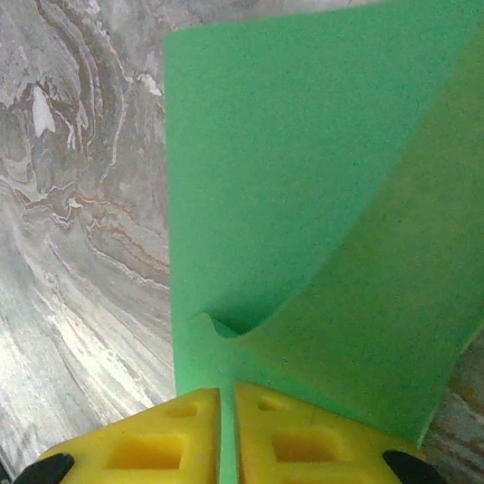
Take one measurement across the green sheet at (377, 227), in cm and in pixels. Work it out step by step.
Real size ≈ 6.3 cm
Edge pixels: (371, 5), (384, 428)
Size in the image = √((384 − 371)² + (428 − 5)²) = 423 px
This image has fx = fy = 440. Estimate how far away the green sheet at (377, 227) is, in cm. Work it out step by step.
Distance from the camera = focal length × real size / size in the image = 440 × 6.3 / 423 = 6.6 cm
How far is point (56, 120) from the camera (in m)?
0.15
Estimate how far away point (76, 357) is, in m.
0.19
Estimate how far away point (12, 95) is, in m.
0.18
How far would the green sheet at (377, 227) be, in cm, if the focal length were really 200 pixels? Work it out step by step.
Distance from the camera = focal length × real size / size in the image = 200 × 6.3 / 423 = 3.0 cm
